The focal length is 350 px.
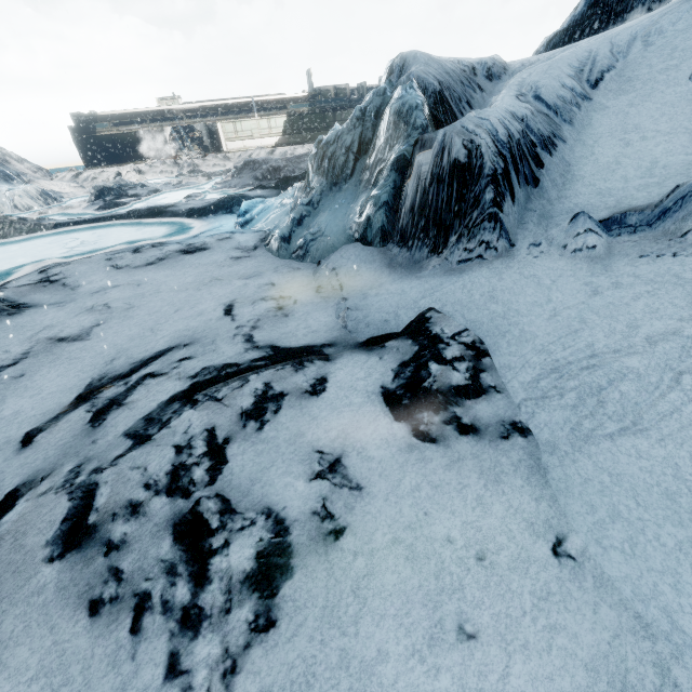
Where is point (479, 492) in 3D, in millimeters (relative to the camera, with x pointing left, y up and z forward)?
(-1444, -1585, 3742)

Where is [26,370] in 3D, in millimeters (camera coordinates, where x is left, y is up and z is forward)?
(6388, -486, 6918)

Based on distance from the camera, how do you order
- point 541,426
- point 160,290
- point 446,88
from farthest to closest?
point 446,88 → point 160,290 → point 541,426

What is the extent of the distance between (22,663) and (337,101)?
1775 inches

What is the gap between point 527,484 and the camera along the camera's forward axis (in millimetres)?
3736

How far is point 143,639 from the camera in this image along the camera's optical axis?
115 inches

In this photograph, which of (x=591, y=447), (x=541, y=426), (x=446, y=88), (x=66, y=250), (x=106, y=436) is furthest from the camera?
(x=66, y=250)

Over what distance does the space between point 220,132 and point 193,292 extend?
35.6 meters

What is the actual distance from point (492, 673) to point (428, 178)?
26.0ft

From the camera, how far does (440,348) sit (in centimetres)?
538

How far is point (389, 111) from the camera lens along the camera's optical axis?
370 inches

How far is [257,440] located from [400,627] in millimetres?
2453

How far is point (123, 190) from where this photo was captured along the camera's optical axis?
24766mm

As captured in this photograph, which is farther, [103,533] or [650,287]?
[650,287]

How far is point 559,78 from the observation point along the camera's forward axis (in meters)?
8.72

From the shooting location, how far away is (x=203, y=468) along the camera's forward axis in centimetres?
403

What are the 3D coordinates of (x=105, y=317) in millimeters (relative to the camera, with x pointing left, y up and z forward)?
(5910, 704, 8500)

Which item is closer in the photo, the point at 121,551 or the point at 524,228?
the point at 121,551

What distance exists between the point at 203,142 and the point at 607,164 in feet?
131

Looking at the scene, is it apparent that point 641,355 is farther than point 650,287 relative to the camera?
No

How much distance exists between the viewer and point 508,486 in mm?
3758

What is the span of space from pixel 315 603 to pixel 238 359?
3993 mm

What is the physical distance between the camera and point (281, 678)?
8.73 ft
